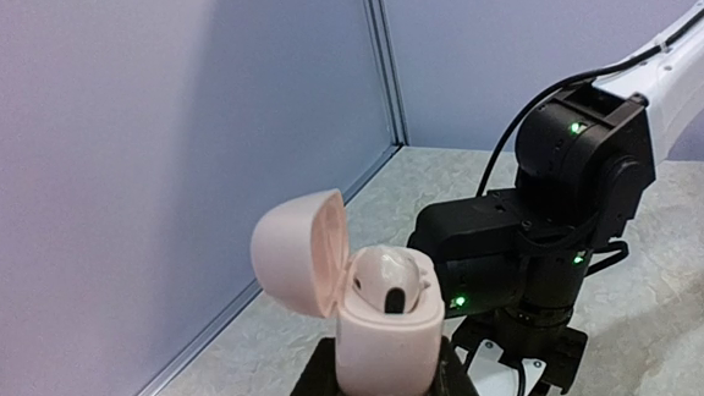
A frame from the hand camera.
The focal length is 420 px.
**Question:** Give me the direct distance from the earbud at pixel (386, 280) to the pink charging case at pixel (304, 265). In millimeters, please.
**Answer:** 15 mm

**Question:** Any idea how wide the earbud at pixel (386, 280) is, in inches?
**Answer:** 0.5 in

